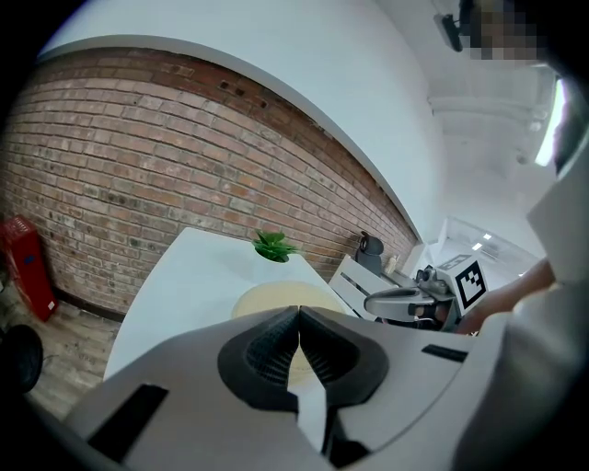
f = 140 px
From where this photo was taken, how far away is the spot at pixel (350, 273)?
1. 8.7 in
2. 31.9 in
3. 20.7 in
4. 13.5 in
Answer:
2.
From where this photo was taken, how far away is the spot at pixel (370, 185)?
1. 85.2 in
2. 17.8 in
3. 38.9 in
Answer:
3.
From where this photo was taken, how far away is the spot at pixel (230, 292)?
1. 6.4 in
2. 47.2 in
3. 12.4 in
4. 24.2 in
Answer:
3.
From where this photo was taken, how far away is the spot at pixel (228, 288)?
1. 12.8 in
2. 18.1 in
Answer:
1.
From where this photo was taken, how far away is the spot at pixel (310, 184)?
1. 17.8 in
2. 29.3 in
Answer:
2.
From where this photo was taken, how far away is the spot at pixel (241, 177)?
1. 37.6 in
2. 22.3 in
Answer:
2.
